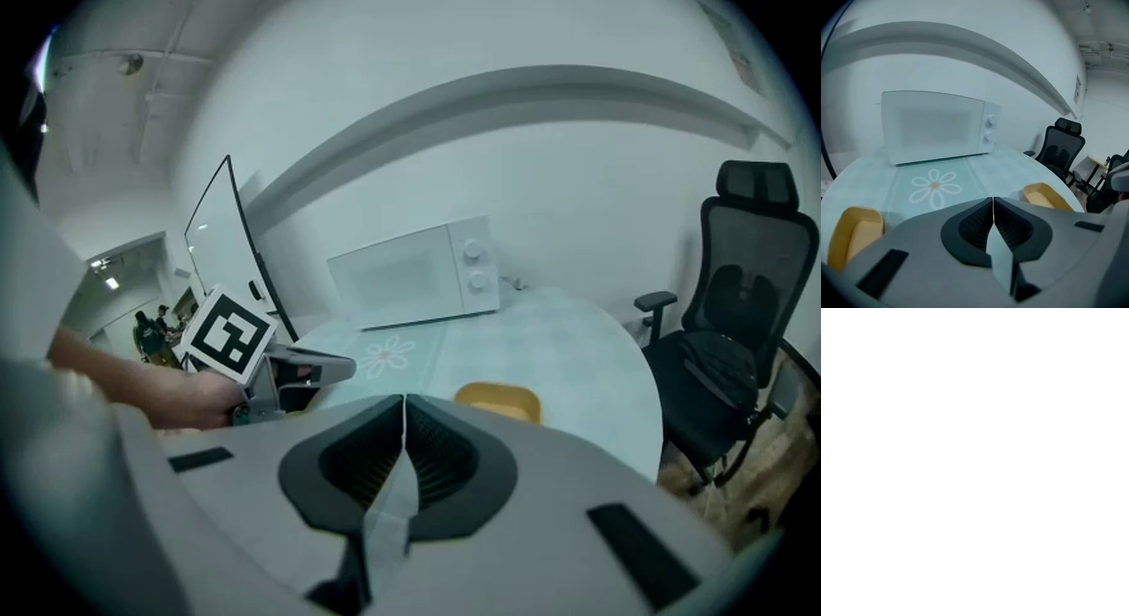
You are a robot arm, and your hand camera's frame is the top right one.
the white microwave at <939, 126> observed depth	0.307 m
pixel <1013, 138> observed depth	0.987 m
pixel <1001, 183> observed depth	0.294 m
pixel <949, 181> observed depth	0.284 m
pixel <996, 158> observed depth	0.461 m
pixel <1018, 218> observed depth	0.056 m
